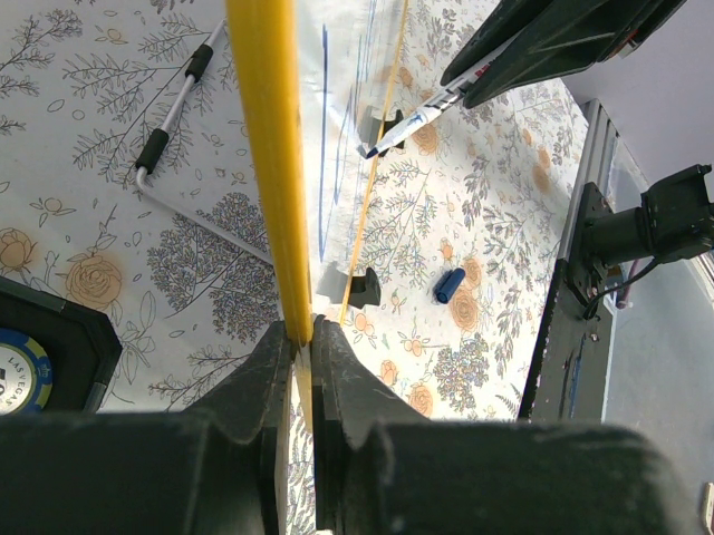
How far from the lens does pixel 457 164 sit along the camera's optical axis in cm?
49.3

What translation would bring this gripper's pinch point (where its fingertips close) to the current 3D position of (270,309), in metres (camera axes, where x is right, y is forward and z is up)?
(-0.040, 0.154, -0.006)

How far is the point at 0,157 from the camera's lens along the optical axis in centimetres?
21.8

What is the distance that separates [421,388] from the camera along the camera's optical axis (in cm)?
37.8

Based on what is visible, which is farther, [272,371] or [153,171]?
[153,171]

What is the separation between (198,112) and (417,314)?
226 millimetres

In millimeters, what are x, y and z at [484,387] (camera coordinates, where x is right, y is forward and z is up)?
(111, 432, -106)

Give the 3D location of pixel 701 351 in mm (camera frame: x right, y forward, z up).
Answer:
(582, 861, -144)

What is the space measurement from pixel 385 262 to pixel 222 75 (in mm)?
183

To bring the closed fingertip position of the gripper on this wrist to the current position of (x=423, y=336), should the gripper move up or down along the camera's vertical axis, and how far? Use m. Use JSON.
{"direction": "down", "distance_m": 0.035}

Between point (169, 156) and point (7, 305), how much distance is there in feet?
0.462

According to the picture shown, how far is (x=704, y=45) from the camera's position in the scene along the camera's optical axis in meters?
0.729

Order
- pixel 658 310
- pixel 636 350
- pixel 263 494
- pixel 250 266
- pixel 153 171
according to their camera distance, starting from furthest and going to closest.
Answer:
pixel 658 310
pixel 636 350
pixel 250 266
pixel 153 171
pixel 263 494

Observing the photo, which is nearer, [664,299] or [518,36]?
[518,36]

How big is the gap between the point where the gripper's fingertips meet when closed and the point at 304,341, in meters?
0.030

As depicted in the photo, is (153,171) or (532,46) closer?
(532,46)

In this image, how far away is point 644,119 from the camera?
83.3cm

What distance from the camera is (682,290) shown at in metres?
0.872

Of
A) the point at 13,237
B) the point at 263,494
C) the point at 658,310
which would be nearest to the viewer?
the point at 263,494

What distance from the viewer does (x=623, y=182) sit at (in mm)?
813

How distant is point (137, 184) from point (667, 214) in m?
0.550

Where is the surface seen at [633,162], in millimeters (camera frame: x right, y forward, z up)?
(477, 874, 183)

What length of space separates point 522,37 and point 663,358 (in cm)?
66.6

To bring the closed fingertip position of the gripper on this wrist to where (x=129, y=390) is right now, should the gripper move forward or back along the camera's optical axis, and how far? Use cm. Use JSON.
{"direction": "forward", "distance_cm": 8.5}

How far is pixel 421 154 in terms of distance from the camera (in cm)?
45.6

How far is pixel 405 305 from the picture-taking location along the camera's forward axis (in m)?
0.388

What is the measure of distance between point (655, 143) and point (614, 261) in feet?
1.171
